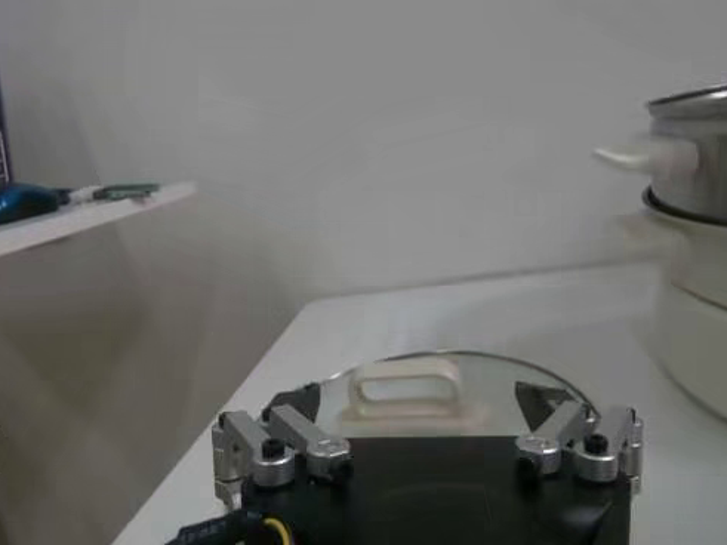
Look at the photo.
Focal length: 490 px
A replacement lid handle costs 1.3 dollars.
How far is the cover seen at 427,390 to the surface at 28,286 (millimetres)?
approx. 795 mm
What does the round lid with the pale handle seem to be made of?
It seems to be made of clear glass with a thin metal rim.
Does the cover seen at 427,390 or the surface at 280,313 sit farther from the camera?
the surface at 280,313
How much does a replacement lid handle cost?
1.3 dollars
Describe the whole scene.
A robot gripper points at a white surface where a see-through round lid with a pale handle lies. Stacked cookware stands on the right, and a white ledge on the left holds a blue object and some small items. A plain, light-coloured wall fills the background.
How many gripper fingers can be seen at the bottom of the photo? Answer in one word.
Two
